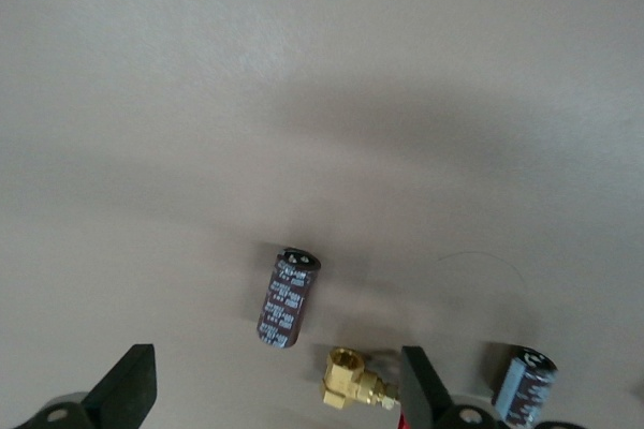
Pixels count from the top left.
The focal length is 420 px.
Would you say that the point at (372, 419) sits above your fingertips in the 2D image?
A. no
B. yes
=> A
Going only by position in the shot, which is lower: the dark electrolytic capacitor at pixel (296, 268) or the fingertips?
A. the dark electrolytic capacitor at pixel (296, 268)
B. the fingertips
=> B
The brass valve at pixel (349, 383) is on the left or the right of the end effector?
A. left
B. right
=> B
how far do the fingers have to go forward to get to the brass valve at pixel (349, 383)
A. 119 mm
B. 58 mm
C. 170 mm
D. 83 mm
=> A
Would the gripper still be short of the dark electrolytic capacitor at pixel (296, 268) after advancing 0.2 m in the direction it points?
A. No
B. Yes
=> A
